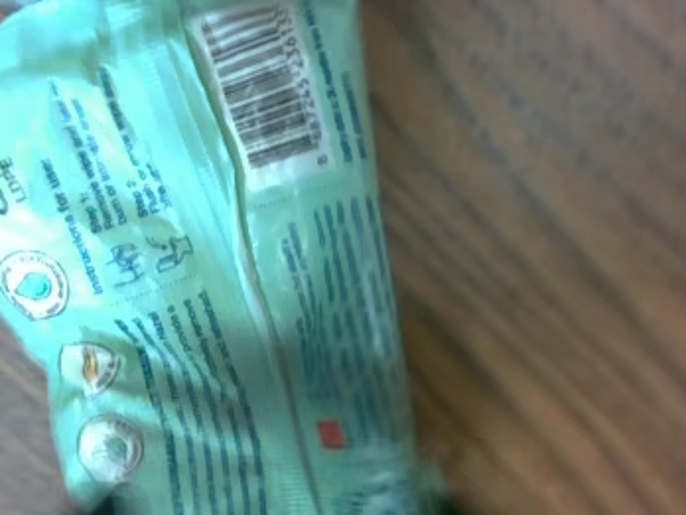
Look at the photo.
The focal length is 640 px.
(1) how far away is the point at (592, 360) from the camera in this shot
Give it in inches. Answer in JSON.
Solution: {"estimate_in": 5.4}
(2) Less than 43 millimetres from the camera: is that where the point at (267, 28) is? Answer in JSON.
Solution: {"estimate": false}
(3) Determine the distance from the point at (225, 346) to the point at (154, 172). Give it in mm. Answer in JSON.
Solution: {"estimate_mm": 25}
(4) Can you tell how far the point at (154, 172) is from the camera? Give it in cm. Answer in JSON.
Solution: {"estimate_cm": 8.4}
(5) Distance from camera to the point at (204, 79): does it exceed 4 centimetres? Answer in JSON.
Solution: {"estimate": true}
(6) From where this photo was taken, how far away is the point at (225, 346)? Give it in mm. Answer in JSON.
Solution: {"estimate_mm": 87}
